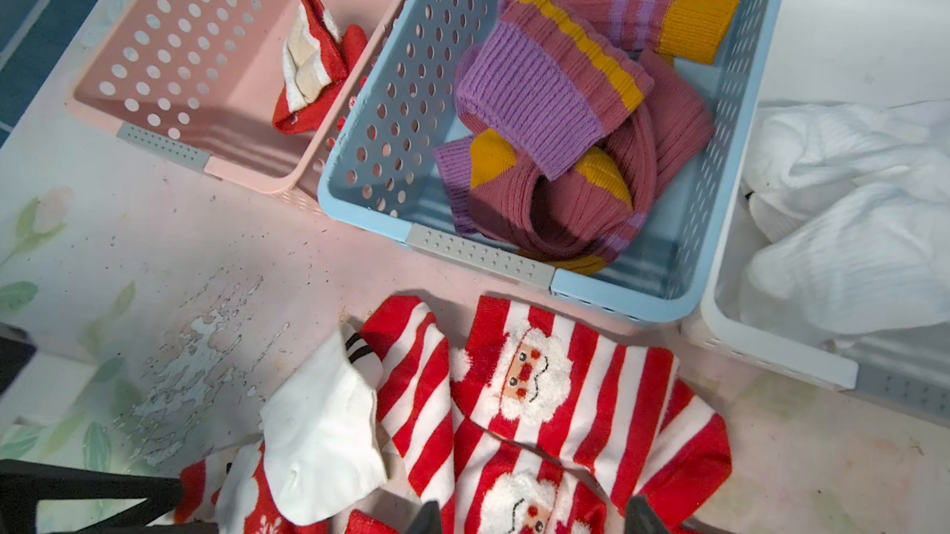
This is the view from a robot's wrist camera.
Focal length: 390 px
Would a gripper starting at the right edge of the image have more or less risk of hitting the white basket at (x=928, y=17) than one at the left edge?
More.
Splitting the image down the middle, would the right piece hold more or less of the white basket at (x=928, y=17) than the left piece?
More.
